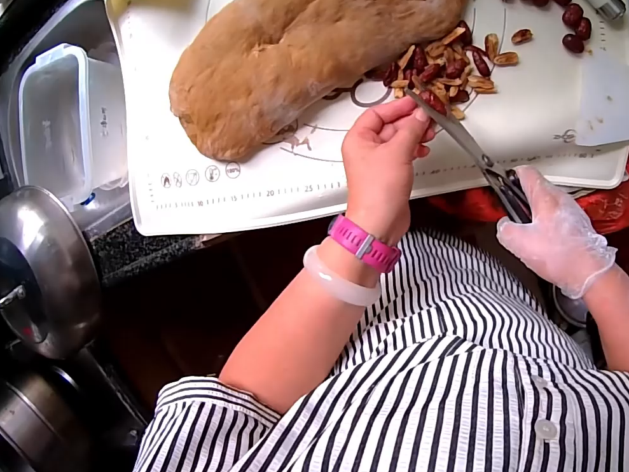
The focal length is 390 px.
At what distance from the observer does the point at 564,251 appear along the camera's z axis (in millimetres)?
275

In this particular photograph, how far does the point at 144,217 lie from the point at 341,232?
0.35 meters

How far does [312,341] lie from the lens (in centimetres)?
31.9

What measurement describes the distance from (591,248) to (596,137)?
0.593 feet

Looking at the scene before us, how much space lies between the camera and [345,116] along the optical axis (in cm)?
42.2

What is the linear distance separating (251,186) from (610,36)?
47.3 cm

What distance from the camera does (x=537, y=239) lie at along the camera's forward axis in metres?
0.29

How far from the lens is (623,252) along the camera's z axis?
749 mm

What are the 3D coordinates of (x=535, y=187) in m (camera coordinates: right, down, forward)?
(0.198, -0.045, 0.311)

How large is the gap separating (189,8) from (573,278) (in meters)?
0.53

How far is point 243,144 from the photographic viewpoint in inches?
17.06

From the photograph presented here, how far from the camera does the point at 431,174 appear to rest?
427 millimetres

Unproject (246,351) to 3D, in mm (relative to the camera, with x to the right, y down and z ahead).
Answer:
(-64, 101, 335)

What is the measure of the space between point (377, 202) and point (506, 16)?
0.27 m

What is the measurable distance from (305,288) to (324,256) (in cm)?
3.1

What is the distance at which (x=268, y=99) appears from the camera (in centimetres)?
39.0

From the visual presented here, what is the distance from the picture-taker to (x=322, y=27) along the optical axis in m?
0.36

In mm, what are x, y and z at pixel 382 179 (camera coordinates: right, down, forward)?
(54, -46, 310)
